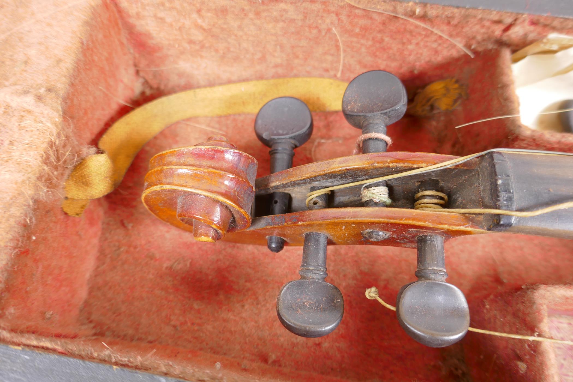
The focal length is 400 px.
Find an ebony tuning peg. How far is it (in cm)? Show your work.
Location: (282, 142)
Endpoints: (274, 251), (285, 97)
Size in pixels = √((285 − 274)² + (251 − 97)²) = 154 px
True size ≈ 6.7 cm
Depth = focal length × true size / size in pixels = 400 × 6.7 / 154 = 17.4 cm
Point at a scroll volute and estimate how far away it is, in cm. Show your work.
Location: (202, 188)
Endpoints: (145, 187), (254, 189)
Size in pixels = √((254 − 145)² + (189 − 187)²) = 109 px
True size ≈ 3.7 cm
Depth = focal length × true size / size in pixels = 400 × 3.7 / 109 = 13.6 cm
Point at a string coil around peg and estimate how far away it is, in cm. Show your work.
Location: (370, 137)
Endpoints: (352, 152), (388, 136)
Size in pixels = √((388 − 352)² + (152 − 136)²) = 39 px
True size ≈ 1.5 cm
Depth = focal length × true size / size in pixels = 400 × 1.5 / 39 = 15.4 cm
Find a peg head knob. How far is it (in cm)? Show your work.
Location: (432, 313)
Endpoints: (397, 295), (467, 330)
Size in pixels = √((467 − 397)² + (330 − 295)²) = 78 px
True size ≈ 2.4 cm
Depth = focal length × true size / size in pixels = 400 × 2.4 / 78 = 12.3 cm
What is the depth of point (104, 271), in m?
0.203
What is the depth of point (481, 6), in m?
0.166
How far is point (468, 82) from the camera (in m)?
0.195
